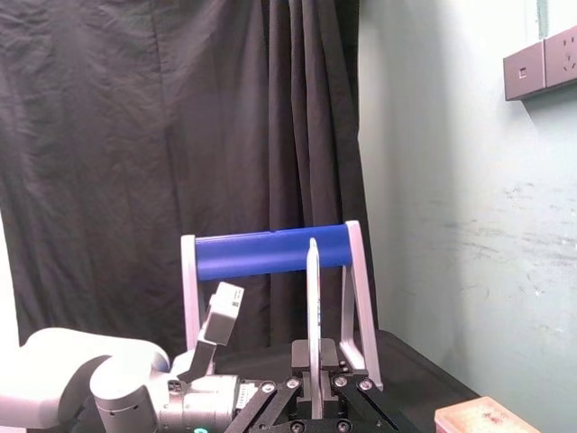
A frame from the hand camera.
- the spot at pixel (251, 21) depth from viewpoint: 46.9 in
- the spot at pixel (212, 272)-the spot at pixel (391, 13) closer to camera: the spot at pixel (212, 272)
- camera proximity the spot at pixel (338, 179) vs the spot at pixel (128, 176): the spot at pixel (338, 179)
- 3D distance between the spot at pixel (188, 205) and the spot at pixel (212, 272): 28.7 in
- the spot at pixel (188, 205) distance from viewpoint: 48.9 in
